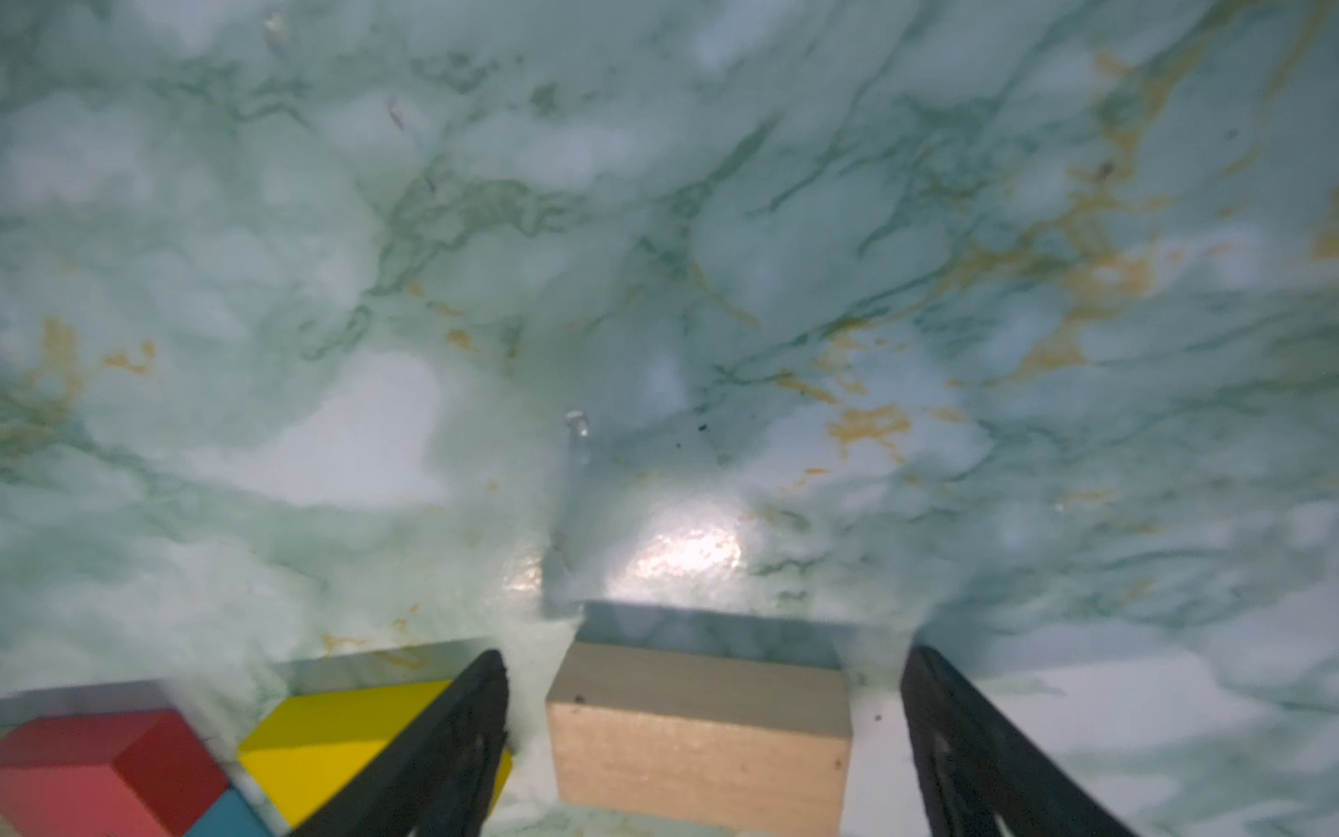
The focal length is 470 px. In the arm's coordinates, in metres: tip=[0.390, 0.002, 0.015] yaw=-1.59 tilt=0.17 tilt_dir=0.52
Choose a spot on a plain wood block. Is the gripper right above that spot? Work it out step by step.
Plain wood block: pixel (699, 732)
Spot straight below the gripper: (697, 676)
Error right in the picture ≈ 0.001 m
Error up in the picture ≈ -0.004 m
Picture right, in the arm's axes = (cos(yaw), sin(yaw)) = (cos(-1.59), sin(-1.59)) = (-0.019, -1.000)
Picture up, in the arm's axes = (-sin(yaw), cos(yaw)) = (1.000, -0.019)
Move = error right × picture right + error up × picture up = 0.001 × (-0.019, -1.000) + (-0.004) × (1.000, -0.019) = (-0.004, -0.001) m
Target = tip + move = (0.390, 0.002) + (-0.004, -0.001) = (0.386, 0.001) m
Length of the move = √((-0.004)² + (-0.001)²) = 0.004 m
Lined up (within 0.02 m)? 0.004 < 0.02, so yes
